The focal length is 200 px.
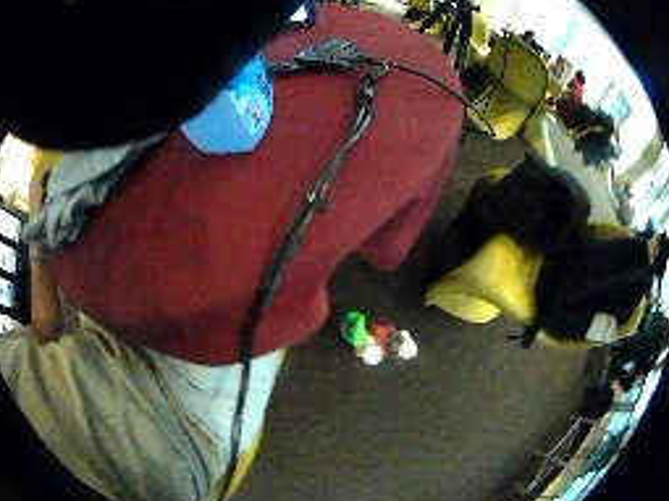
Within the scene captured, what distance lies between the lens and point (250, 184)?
0.466 ft

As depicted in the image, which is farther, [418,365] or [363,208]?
[418,365]

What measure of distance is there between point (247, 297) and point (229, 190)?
3.46 inches

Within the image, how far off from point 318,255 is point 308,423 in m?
0.96

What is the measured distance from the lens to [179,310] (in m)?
0.14

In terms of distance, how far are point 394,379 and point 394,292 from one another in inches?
15.91

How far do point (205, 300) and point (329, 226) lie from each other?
0.12 m

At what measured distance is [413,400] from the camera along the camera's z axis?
0.75m

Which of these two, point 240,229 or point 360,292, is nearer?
point 240,229

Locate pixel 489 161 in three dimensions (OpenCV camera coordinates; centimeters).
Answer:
(117.9, -67.3, 118.5)

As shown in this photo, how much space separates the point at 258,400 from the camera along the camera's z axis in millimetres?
275

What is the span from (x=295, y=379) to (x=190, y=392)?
26.23 inches

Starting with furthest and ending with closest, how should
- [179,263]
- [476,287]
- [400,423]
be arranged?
1. [400,423]
2. [476,287]
3. [179,263]

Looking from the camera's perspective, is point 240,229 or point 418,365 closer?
point 240,229

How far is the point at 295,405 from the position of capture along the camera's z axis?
0.73 m

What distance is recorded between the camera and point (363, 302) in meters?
0.88

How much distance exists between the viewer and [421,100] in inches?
6.48

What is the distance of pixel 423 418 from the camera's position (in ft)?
2.36

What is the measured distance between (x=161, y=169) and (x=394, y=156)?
0.21 meters

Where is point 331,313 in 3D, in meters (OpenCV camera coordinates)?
(-0.010, 0.281, 0.859)

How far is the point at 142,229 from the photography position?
127mm

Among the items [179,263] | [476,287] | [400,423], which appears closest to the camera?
[179,263]

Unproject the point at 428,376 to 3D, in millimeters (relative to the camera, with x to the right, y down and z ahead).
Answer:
(457, 593, 787)
